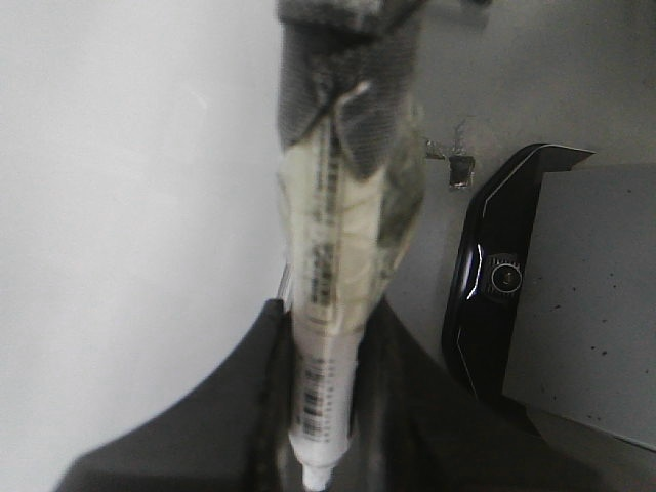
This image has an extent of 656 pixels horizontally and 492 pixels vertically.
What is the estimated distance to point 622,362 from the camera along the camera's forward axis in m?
0.555

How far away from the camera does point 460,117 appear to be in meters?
0.999

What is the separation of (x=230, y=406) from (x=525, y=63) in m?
1.051

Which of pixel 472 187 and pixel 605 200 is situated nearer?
pixel 605 200

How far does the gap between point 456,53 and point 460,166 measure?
0.225 m

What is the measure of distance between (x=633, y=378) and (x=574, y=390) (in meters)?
0.097

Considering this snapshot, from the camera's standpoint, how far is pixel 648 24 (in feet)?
3.165

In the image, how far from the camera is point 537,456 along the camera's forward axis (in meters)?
0.062

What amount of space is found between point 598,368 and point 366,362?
1.936ft

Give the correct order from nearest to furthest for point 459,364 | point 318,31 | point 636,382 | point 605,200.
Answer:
1. point 318,31
2. point 636,382
3. point 605,200
4. point 459,364

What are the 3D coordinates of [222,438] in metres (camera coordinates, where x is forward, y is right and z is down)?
(0.062, -0.013, 0.026)

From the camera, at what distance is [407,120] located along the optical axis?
81mm

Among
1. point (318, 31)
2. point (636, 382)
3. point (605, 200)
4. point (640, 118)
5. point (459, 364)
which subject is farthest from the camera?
point (640, 118)

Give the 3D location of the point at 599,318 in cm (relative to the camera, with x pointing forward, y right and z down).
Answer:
(60.7, 32.2, 11.1)

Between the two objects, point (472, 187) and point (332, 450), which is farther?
point (472, 187)

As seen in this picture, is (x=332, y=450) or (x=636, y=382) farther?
(x=636, y=382)

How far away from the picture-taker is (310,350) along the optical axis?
101mm

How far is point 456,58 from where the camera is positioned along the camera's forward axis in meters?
1.006

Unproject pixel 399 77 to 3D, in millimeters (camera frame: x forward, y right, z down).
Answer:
(75, 10, -22)

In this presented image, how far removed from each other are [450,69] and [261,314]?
0.989m

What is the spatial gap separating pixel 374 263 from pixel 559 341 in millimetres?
668

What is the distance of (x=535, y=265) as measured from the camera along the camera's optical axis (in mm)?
779

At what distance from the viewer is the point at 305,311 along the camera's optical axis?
9.6cm
